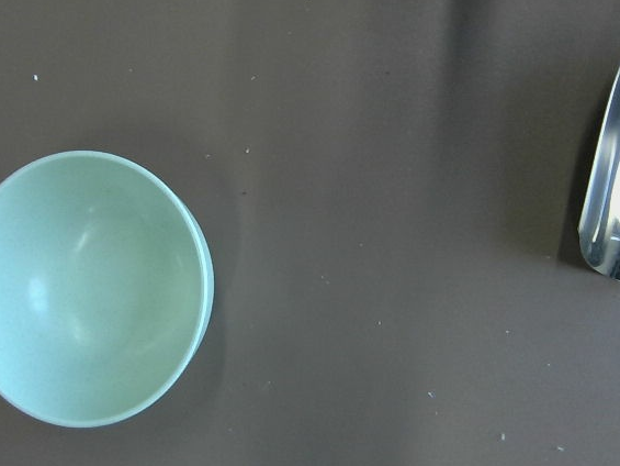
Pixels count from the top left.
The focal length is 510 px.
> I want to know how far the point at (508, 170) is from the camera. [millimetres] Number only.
276
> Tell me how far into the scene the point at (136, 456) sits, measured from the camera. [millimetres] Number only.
305
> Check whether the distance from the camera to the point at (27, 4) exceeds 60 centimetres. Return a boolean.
false
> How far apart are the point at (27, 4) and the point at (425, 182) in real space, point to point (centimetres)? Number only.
27.6
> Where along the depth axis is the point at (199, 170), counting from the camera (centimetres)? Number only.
30.5
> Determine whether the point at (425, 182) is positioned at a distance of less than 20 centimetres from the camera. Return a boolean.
false
